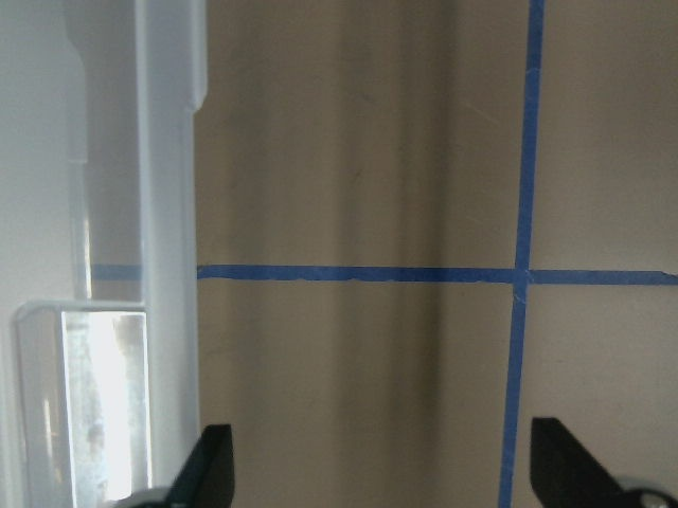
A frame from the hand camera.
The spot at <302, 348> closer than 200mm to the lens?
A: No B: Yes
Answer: A
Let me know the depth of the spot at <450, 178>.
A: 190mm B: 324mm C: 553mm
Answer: B
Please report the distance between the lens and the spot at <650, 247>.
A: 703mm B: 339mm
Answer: B
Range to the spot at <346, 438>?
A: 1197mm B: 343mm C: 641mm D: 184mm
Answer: B
